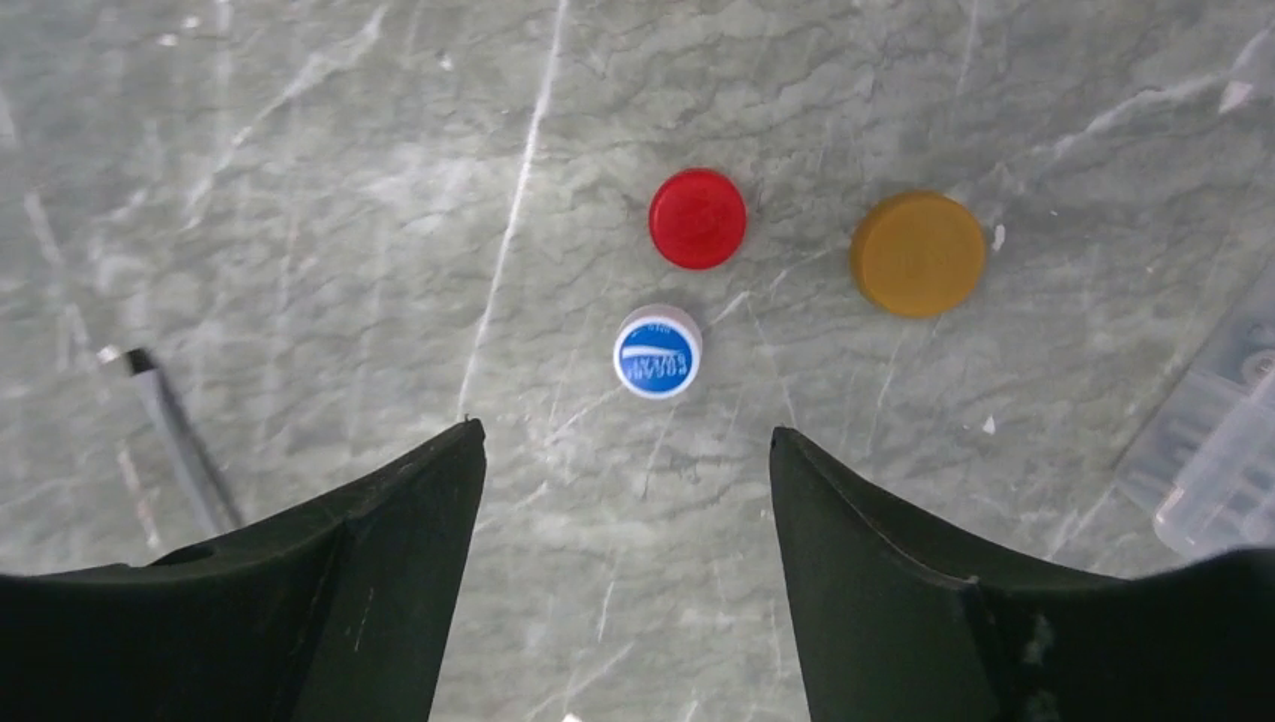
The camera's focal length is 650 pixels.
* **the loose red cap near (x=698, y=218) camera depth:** 0.207 m
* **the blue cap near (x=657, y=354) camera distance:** 0.218 m
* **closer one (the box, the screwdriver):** the box
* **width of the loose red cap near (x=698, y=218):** 0.031 m
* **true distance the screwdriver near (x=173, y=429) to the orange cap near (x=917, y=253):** 0.286 m
